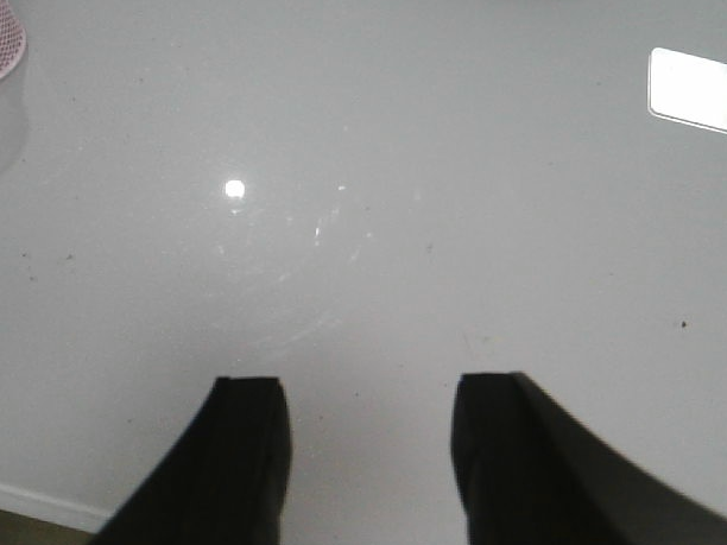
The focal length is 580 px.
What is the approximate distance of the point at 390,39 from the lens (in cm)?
41.5

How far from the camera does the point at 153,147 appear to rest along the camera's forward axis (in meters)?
0.356

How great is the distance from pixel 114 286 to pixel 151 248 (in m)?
0.028

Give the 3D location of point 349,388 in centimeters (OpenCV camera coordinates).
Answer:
(-0.7, 6.0, 30.5)

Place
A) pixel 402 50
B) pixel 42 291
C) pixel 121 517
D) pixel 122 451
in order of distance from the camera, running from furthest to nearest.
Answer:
pixel 402 50
pixel 42 291
pixel 122 451
pixel 121 517

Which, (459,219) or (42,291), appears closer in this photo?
(42,291)

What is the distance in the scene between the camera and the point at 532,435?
3.82 inches

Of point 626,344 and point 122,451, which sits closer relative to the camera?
point 122,451

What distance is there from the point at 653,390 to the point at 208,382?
0.237 metres

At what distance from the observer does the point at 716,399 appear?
323 mm

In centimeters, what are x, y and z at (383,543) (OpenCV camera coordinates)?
(0.9, 12.6, 27.6)

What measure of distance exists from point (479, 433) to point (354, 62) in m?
0.349

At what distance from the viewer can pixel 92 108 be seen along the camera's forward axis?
14.33 inches

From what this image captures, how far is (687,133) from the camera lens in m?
0.404

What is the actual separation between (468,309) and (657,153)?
180 mm

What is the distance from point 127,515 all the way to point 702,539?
0.071 m

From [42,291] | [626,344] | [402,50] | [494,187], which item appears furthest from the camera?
[402,50]

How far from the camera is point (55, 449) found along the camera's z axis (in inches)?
10.99

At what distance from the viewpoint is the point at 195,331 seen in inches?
12.19

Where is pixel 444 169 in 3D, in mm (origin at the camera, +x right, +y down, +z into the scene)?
(52, -66, 371)

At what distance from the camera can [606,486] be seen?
0.079m

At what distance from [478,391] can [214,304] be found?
0.230 meters

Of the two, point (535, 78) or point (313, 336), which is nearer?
point (313, 336)
